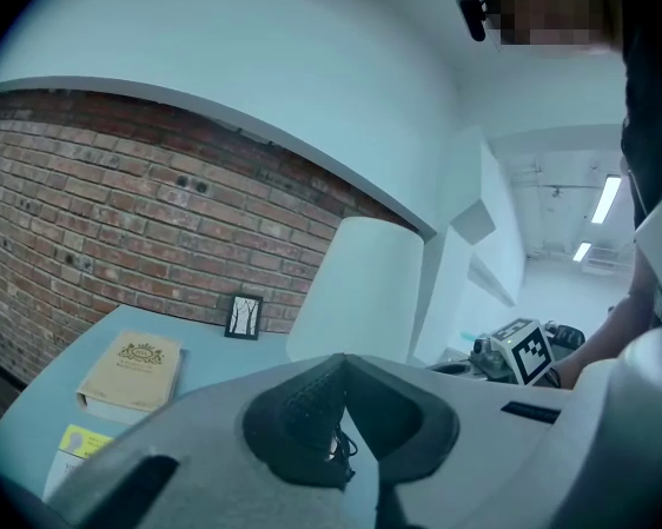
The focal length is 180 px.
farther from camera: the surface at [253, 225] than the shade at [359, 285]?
Yep
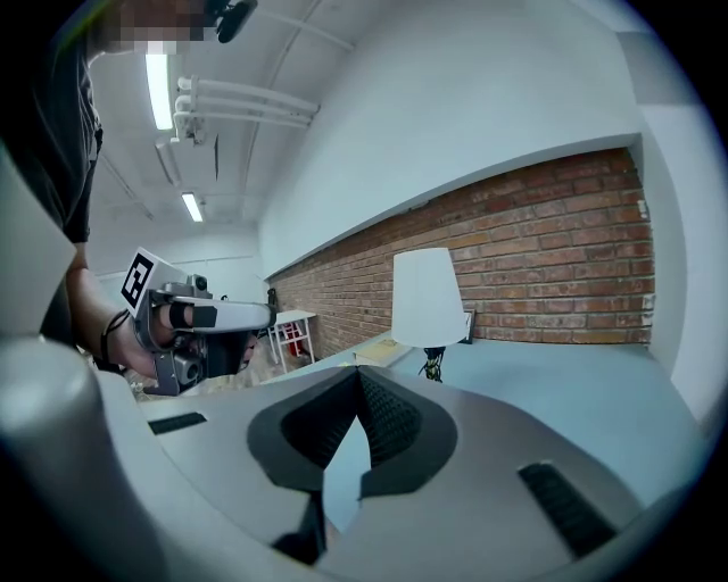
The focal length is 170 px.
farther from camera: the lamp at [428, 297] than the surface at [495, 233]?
Nope
